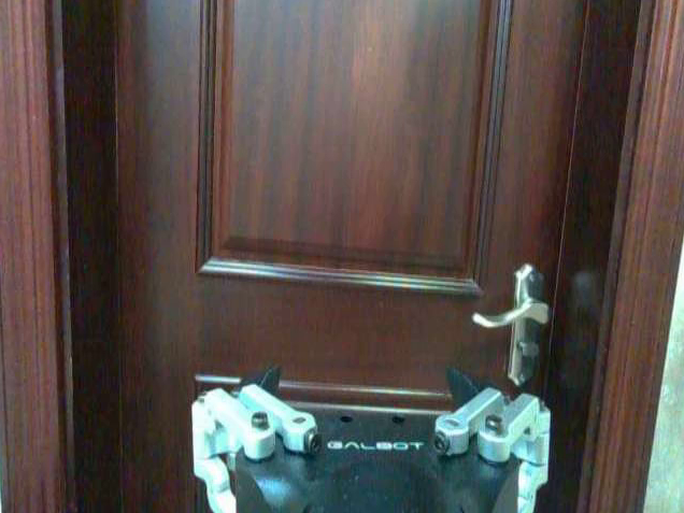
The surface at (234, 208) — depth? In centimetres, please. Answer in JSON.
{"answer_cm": 51.1}
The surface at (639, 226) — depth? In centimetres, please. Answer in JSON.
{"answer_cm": 41.9}
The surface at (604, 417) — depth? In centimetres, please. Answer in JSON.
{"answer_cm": 44.1}
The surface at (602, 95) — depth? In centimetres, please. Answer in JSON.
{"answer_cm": 46.1}
